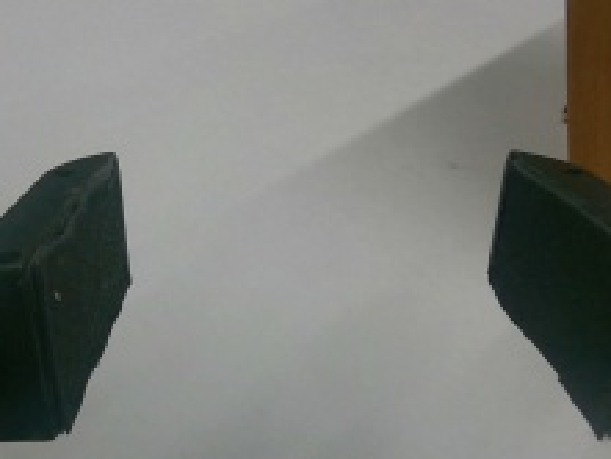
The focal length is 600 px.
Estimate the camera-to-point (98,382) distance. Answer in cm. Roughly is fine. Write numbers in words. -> Sixteen centimetres
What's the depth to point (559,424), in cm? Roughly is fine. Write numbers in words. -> Sixteen centimetres
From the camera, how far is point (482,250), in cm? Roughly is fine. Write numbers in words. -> Twenty-one centimetres
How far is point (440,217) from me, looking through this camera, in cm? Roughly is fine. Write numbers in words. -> Twenty-two centimetres
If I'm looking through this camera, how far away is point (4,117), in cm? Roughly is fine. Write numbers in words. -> Twenty-three centimetres
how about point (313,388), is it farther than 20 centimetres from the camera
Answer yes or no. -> No
